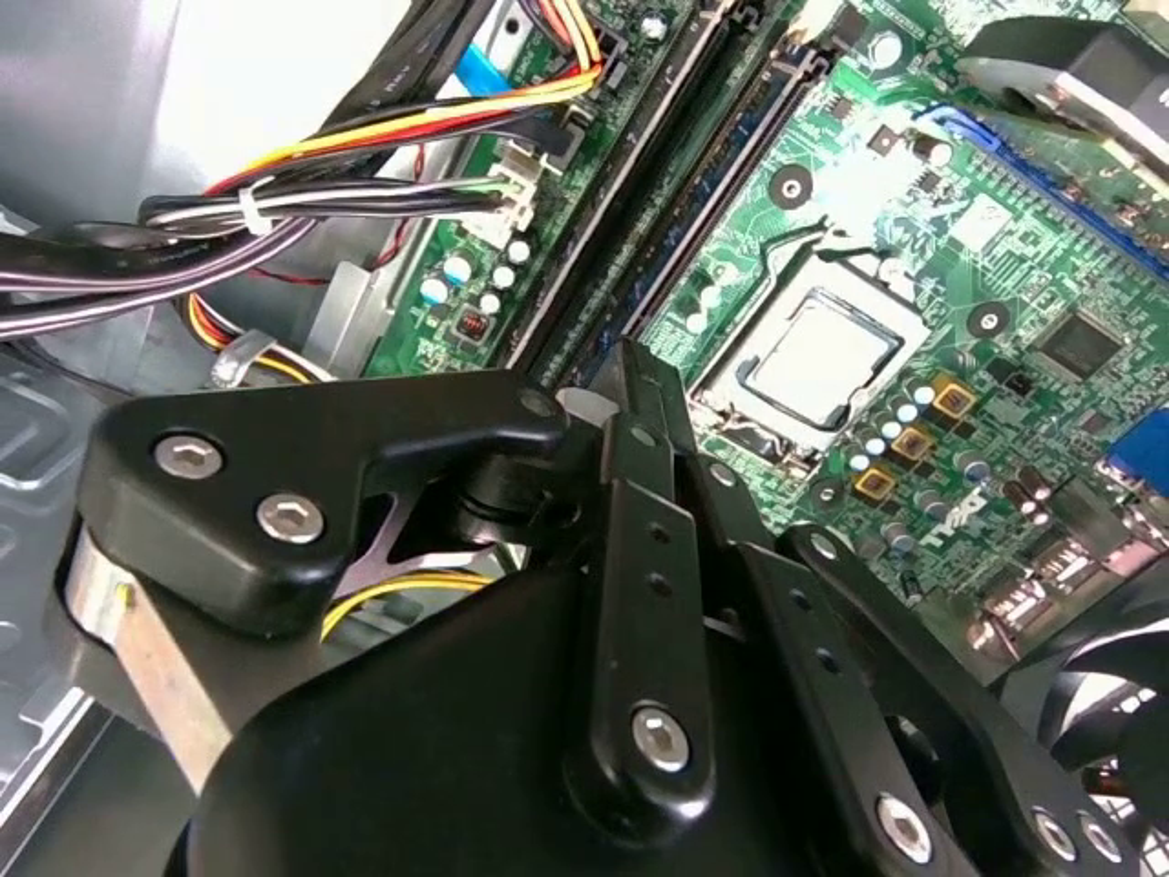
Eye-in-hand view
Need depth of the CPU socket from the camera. 21.6 centimeters.
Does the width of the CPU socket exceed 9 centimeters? No.
